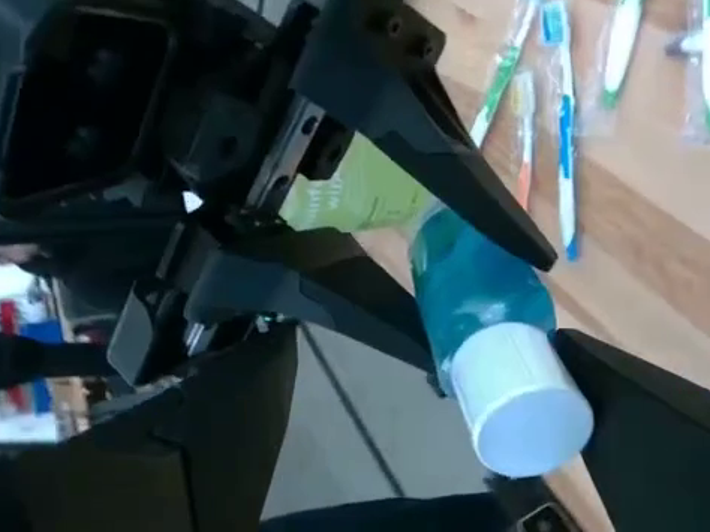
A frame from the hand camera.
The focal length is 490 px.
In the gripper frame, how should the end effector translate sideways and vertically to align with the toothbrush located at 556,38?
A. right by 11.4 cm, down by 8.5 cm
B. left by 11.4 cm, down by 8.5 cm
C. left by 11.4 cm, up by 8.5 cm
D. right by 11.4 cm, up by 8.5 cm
D
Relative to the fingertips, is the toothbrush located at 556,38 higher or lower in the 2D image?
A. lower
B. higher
B
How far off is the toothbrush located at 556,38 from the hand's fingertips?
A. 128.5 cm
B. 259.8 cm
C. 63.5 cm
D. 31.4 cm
D
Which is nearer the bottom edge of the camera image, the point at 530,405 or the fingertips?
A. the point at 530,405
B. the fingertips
A
